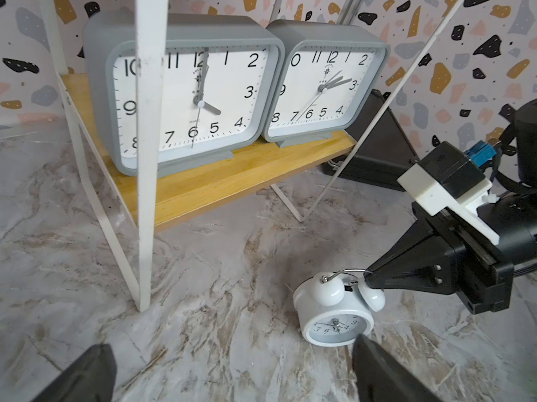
Estimate the distance between the fingertips and the clock at (224,56).
A) 34.7 cm
B) 17.8 cm
B)
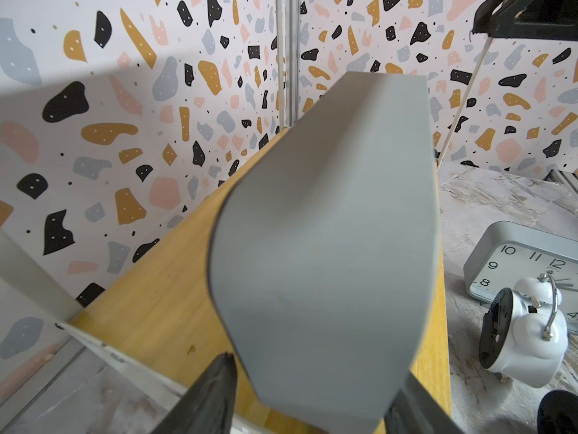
Estimate the distance between the fingertips and the clock at (507,252).
A) 51.0 cm
B) 82.8 cm
C) 31.4 cm
C)
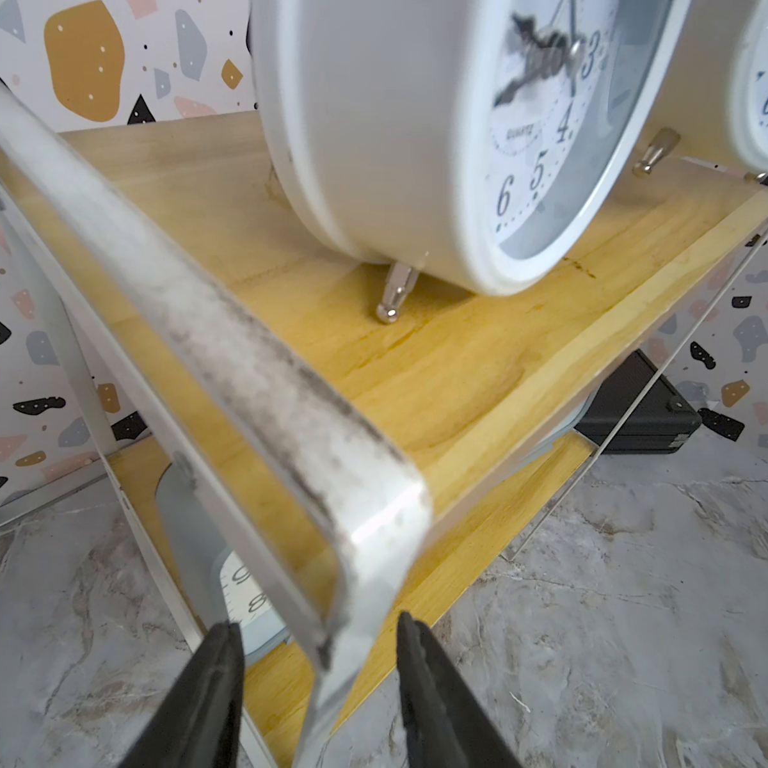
Estimate the distance between the fingertips and the clock at (451,118).
A) 9.6 cm
B) 4.8 cm
A)
